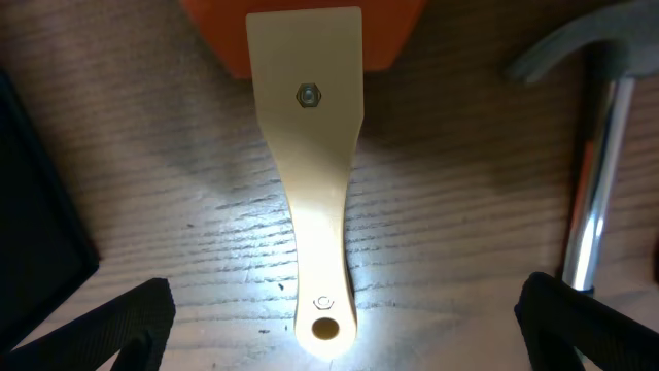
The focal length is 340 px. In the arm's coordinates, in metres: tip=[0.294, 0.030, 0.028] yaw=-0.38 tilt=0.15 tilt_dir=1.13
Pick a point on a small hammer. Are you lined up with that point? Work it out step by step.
Small hammer: pixel (621, 26)
Going straight down, the gripper lands at: (325, 258)
Gap right in the image ≈ 0.088 m
Gap up in the image ≈ 0.078 m
Image right, in the arm's axes = (cos(yaw), sin(yaw)) = (cos(-0.38), sin(-0.38)) = (0.929, -0.371)
Image up, in the arm's axes = (-sin(yaw), cos(yaw)) = (0.371, 0.929)
Move = gap right * image right + gap up * image up = 0.088 * (0.929, -0.371) + 0.078 * (0.371, 0.929) = (0.111, 0.040) m
Target = tip + move = (0.294, 0.030) + (0.111, 0.040) = (0.405, 0.070) m
Distance to move = sqrt(0.111^2 + 0.040^2) = 0.118 m
Lined up (within 0.02 m)? 0.118 >= 0.02, so no
